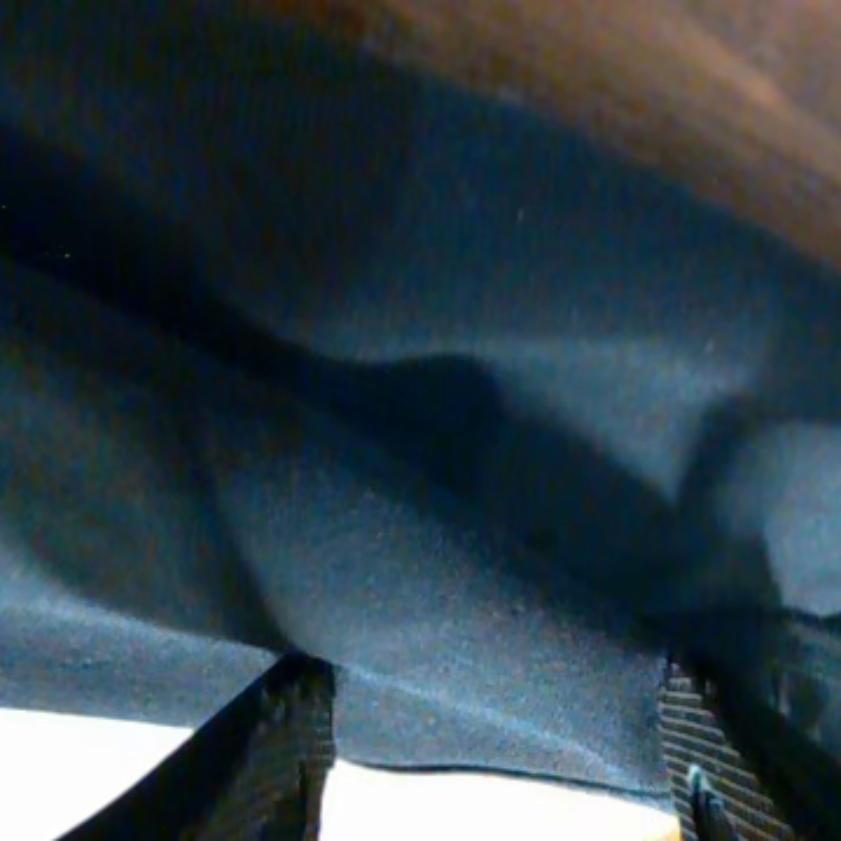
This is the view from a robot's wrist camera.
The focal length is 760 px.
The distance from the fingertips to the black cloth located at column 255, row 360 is 5.0 centimetres.
